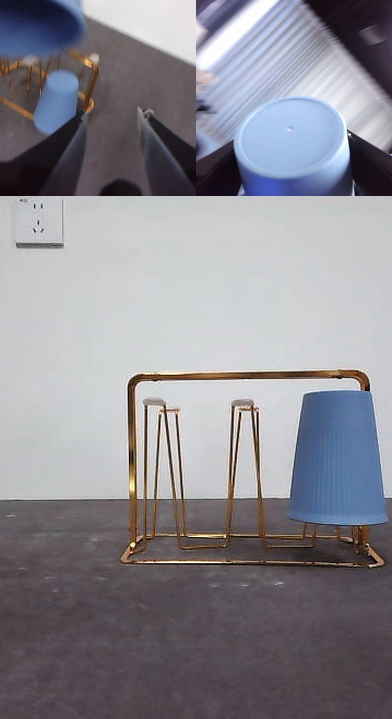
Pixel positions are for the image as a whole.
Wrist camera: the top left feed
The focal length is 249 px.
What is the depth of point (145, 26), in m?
0.870
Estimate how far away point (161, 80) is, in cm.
76.5
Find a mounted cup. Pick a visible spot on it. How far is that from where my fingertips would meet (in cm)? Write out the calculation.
Where the fingertips would meet: at (117, 116), depth ≈ 13.4 cm
Mounted cup: at (56, 101), depth ≈ 43.1 cm
Ahead = object depth - fingertip depth = 43.1 - 13.4 = 29.7 cm
Right of the fingertips ≈ -10.5 cm
Down from the fingertips ≈ 3.2 cm
Total distance = √(ahead² + right² + down²) = √(29.7² + (-10.5)² + 3.2²) = 31.7 cm
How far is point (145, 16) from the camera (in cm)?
84.9
